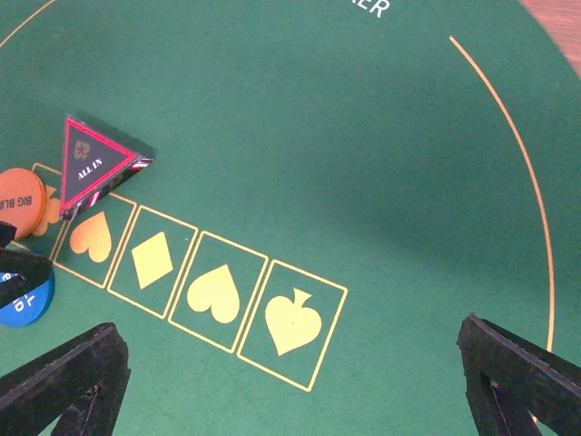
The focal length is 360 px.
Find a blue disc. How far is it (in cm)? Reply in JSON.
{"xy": [31, 306], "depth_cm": 22.0}
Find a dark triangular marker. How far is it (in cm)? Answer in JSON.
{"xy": [97, 163], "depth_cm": 21.4}
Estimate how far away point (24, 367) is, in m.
0.069
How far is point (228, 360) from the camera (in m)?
0.190
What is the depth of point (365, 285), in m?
0.179
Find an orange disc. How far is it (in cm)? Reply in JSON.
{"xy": [23, 194], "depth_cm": 23.3}
